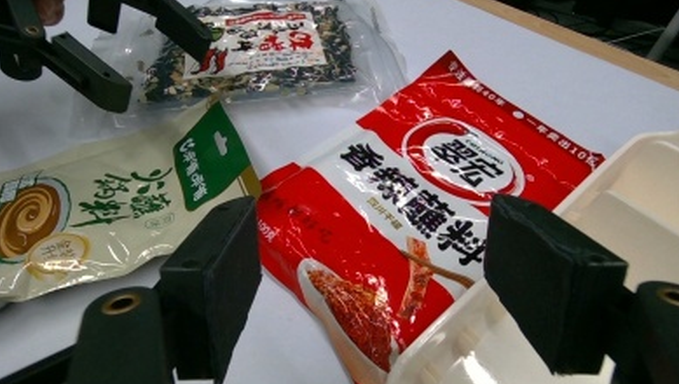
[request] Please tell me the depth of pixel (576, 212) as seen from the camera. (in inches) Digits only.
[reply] 7.2
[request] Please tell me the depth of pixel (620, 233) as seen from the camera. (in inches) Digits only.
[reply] 6.6
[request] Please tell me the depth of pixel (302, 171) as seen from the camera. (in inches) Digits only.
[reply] 9.7
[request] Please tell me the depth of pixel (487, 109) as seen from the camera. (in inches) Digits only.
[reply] 11.4
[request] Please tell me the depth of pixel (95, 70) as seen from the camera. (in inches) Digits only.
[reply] 7.4
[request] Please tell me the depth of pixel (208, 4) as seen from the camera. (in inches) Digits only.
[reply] 15.3
